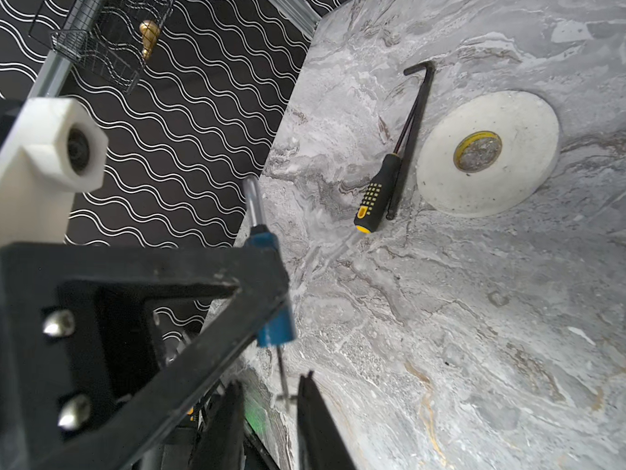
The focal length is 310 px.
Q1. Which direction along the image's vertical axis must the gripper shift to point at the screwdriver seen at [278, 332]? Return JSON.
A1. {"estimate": "up"}

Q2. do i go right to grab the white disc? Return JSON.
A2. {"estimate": true}

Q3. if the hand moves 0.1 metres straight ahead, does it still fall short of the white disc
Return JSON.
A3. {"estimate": true}

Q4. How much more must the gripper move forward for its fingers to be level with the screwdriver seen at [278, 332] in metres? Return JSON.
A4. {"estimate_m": 0.012}

